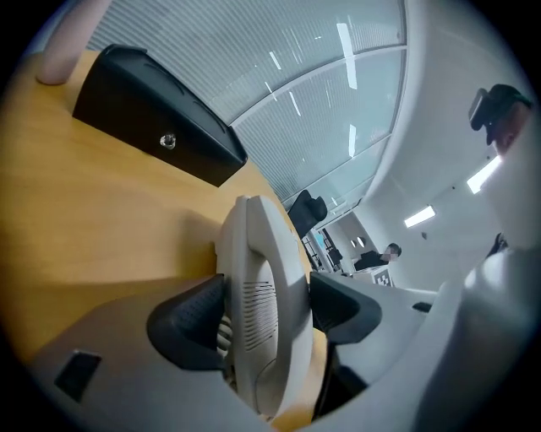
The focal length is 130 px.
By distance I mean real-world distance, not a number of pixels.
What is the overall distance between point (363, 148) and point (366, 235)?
3.92m

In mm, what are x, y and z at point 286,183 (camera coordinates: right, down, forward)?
(168, -329, 1312)

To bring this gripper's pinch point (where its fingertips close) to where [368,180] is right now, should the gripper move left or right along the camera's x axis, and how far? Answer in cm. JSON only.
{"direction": "right", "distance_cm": 206.2}

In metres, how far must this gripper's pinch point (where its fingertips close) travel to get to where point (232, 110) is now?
0.79

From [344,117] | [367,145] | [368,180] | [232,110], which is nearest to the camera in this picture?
[232,110]

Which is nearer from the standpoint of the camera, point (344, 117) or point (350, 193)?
point (344, 117)

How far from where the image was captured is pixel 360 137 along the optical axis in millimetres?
1049

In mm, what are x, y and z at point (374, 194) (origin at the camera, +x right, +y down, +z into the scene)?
(3381, -656, 3424)

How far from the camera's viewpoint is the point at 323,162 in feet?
4.01

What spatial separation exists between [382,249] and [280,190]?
14.807ft

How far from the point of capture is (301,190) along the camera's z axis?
1.54 meters

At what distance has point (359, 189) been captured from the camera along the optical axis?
8.021ft

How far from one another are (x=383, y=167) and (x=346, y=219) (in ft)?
9.25

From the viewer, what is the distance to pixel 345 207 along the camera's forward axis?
3.28m

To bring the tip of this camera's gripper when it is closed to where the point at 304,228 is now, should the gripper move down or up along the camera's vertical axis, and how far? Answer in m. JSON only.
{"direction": "down", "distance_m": 0.096}

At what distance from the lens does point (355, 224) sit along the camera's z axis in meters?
4.18

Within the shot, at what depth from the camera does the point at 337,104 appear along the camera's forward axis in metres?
0.68

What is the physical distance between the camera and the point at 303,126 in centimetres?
79.4

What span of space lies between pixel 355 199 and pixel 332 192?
159.1 cm

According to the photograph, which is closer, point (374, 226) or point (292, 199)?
point (292, 199)

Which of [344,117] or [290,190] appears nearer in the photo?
[344,117]

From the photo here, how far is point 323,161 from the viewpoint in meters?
1.21

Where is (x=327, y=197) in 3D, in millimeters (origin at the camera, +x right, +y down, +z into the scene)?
(985, -305, 2072)

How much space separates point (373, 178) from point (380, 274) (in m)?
2.99

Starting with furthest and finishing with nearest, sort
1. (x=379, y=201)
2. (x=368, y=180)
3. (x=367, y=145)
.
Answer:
1. (x=379, y=201)
2. (x=368, y=180)
3. (x=367, y=145)

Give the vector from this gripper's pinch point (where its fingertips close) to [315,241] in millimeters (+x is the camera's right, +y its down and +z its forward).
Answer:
(552, 281, 1391)

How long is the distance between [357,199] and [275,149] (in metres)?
3.33
